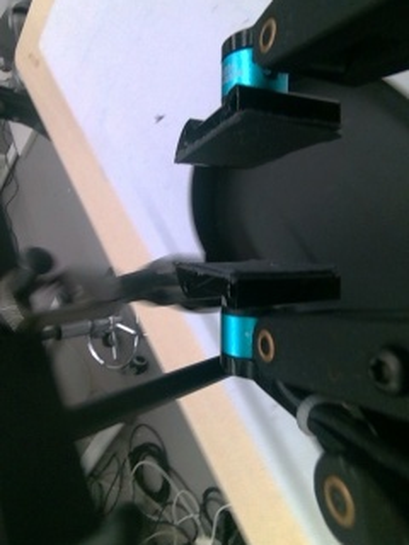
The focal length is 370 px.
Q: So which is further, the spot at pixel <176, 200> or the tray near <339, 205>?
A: The spot at pixel <176, 200>
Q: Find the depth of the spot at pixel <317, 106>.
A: 81 millimetres
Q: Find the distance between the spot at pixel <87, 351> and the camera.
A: 1652 millimetres
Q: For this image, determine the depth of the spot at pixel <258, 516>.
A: 300 millimetres
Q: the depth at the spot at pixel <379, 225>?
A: 210 millimetres
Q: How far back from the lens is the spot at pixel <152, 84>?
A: 332 millimetres
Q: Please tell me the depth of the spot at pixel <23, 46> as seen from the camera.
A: 545 millimetres
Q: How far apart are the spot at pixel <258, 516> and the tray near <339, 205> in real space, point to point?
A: 247 millimetres
